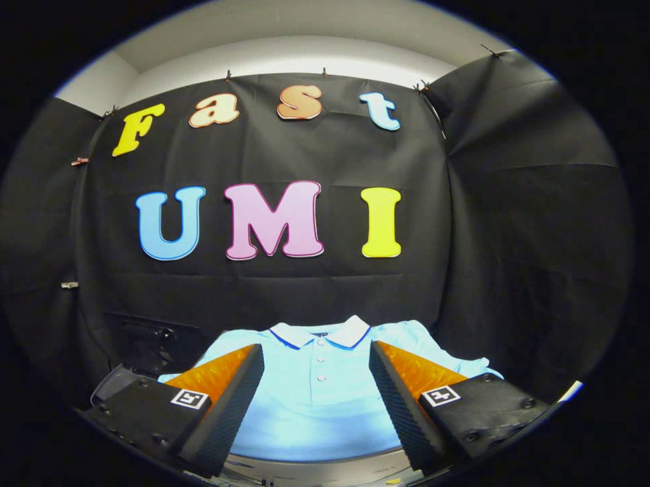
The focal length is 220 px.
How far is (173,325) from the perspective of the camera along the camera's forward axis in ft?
1.238

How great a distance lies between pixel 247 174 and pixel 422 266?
803 mm

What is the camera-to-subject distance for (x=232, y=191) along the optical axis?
753 mm

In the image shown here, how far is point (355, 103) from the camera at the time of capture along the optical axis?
81.4 centimetres

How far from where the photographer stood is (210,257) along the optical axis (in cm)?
73.9

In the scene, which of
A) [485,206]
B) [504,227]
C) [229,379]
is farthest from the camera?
[485,206]

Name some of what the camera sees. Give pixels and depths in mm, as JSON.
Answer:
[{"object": "light blue polo shirt", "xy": [318, 399], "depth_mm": 186}]

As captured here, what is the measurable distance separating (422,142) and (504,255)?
650 millimetres

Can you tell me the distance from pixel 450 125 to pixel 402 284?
861mm

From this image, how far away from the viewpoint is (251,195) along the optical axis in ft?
2.511

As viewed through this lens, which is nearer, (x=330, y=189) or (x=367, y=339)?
(x=367, y=339)

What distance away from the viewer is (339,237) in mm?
813

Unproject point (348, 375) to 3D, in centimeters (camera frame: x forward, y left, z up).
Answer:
(22.9, -3.1, -18.8)

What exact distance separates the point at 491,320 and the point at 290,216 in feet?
2.874

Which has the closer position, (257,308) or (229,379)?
(229,379)

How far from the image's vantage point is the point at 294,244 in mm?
791

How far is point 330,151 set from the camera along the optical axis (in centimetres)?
80.7

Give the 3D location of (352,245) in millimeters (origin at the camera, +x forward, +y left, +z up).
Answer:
(819, -102, -10)
